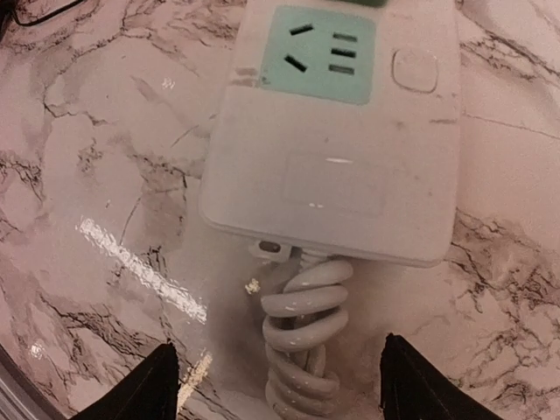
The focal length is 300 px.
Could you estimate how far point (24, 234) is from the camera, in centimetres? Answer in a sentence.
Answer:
From the lens, point (24, 234) is about 12.7 centimetres away.
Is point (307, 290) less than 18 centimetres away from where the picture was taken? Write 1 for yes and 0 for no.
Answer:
1
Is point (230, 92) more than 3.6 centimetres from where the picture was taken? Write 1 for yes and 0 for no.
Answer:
1
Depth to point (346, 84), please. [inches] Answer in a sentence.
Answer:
Seen from the camera, point (346, 84) lies at a depth of 3.3 inches.
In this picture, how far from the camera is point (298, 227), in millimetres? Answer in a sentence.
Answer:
From the viewpoint of this photo, point (298, 227) is 82 millimetres away.
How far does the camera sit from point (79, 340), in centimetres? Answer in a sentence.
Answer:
Point (79, 340) is at a depth of 12.1 centimetres.
